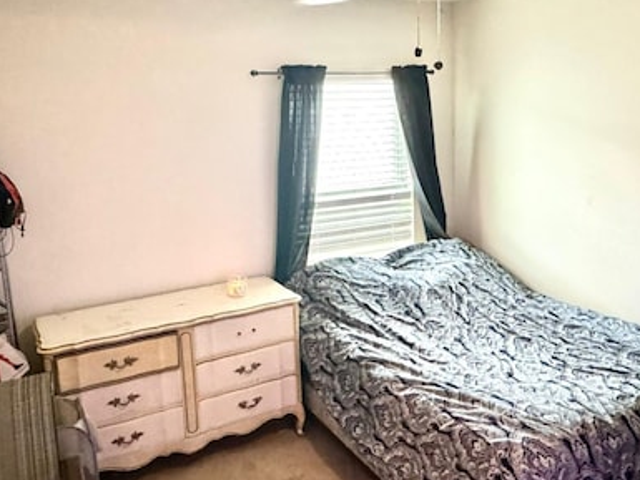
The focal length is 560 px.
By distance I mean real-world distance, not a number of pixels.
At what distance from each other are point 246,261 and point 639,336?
199 cm

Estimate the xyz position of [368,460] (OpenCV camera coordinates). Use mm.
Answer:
(206, 952, 2505)

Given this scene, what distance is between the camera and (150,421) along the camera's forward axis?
260cm

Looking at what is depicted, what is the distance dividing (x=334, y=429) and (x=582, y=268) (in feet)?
5.17

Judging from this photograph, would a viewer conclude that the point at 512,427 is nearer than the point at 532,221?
Yes

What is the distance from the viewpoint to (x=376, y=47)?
11.3 feet

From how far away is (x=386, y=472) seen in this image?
233cm

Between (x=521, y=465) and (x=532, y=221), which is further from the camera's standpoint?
(x=532, y=221)

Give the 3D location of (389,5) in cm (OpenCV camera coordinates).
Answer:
(44, -148, 344)

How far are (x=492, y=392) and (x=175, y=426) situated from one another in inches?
57.1

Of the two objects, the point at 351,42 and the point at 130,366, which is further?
the point at 351,42

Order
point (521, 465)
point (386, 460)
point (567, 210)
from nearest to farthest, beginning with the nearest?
point (521, 465), point (386, 460), point (567, 210)

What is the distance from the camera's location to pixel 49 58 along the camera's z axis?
8.40 feet

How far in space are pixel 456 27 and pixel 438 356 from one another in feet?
7.42

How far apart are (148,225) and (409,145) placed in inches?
66.5

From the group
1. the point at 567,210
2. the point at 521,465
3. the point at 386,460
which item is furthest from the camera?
the point at 567,210

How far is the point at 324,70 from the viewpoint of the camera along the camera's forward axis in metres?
3.17

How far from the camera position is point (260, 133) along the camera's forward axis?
3.13 meters

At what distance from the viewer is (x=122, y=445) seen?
255 cm

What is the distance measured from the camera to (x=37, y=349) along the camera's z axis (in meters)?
2.47

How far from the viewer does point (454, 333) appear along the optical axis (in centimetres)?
280

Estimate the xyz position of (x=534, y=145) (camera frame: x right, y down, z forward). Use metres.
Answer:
(1.24, -0.55, 3.24)

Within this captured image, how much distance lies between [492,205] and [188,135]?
1.96 m
